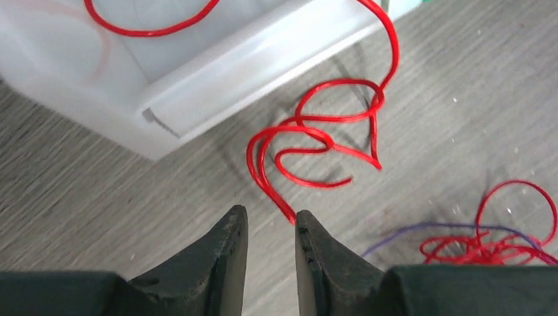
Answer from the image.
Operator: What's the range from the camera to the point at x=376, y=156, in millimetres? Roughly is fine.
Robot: Approximately 186 millimetres.
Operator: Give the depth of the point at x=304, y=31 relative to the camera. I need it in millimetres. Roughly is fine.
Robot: Approximately 125 millimetres.
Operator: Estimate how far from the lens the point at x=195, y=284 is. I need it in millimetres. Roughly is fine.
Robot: Approximately 70 millimetres.
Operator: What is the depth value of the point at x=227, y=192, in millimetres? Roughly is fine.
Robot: Approximately 184 millimetres.
